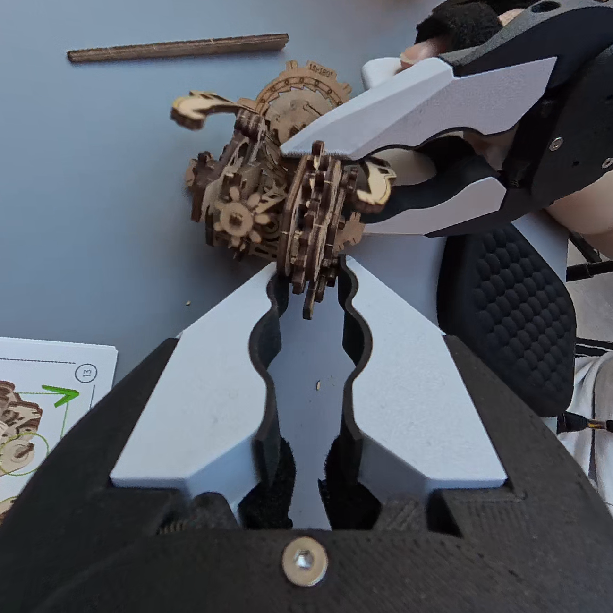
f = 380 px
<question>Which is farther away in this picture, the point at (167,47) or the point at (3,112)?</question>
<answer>point at (167,47)</answer>
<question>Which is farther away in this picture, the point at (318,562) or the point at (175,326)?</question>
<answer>point at (175,326)</answer>
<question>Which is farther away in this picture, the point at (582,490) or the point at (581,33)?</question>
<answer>point at (581,33)</answer>
